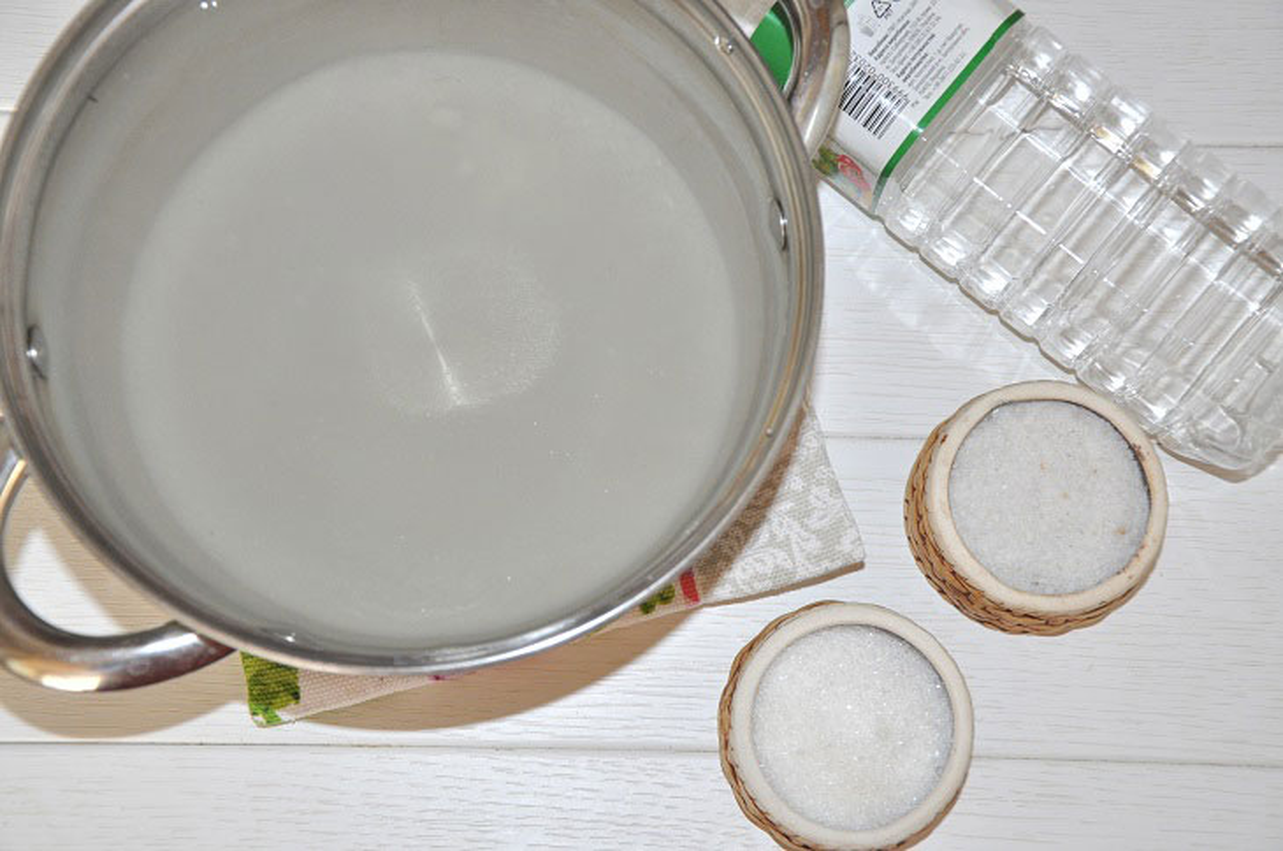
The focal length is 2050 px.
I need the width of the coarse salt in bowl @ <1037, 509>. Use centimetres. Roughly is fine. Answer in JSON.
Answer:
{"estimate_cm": 8}
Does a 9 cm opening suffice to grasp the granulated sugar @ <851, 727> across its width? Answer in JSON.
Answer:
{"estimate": true}
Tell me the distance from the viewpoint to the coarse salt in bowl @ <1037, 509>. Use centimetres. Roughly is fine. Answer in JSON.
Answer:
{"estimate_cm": 67}
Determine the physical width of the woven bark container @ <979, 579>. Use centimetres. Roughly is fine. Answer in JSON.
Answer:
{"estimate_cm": 8}
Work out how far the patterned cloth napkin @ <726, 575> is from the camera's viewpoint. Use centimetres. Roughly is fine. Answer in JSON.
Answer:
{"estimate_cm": 68}
